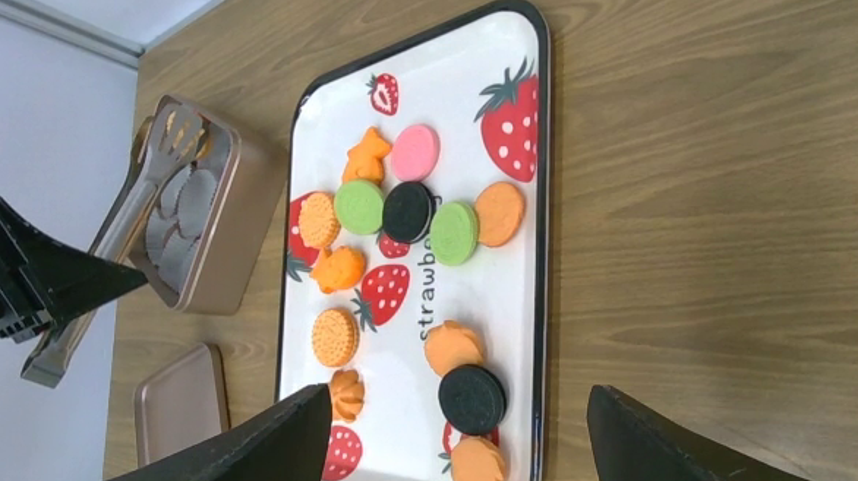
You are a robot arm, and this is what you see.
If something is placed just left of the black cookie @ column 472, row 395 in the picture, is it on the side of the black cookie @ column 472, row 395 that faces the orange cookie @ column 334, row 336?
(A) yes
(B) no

A

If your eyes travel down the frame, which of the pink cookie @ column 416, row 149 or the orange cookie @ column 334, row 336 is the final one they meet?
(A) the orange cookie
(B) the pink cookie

A

